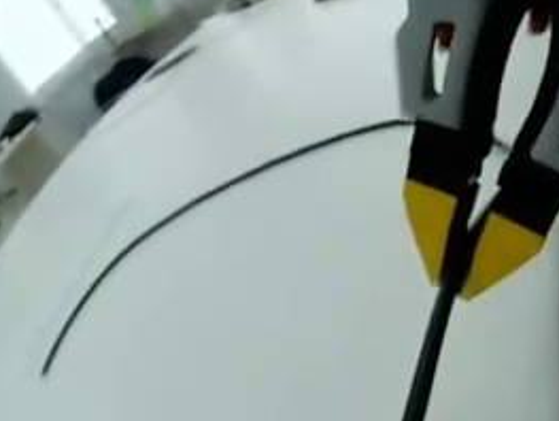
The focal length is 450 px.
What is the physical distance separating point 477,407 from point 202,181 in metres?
0.41

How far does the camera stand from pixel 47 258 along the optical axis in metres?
0.69

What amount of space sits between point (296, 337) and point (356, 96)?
1.032 ft

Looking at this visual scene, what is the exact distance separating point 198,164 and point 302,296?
12.50 inches

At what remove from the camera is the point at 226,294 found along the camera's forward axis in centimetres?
36.4

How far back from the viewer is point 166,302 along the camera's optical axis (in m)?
0.40

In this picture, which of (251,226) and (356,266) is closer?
(356,266)

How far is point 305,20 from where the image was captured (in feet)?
2.94

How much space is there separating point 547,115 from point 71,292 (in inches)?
22.29

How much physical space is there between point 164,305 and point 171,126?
453 mm

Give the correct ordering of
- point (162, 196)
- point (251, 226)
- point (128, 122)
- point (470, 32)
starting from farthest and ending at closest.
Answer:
point (128, 122) → point (162, 196) → point (251, 226) → point (470, 32)

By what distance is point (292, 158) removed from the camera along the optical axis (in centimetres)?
47.0

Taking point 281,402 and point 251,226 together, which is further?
point 251,226

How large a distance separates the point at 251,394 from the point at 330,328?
0.07 m

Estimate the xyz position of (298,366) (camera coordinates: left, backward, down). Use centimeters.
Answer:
(-1.1, -27.5, 9.9)

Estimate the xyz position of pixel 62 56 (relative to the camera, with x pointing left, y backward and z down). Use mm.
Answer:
(1716, -3111, -1283)

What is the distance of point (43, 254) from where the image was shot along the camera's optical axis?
0.71 metres

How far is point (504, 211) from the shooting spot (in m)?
0.13

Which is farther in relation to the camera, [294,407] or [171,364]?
[171,364]

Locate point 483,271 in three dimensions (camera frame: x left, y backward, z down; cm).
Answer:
(-7.0, -14.3, 1.9)

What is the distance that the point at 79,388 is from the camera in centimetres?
38.8

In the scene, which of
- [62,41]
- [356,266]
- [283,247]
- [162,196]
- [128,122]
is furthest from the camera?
[62,41]

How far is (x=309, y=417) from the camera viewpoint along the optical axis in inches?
9.58
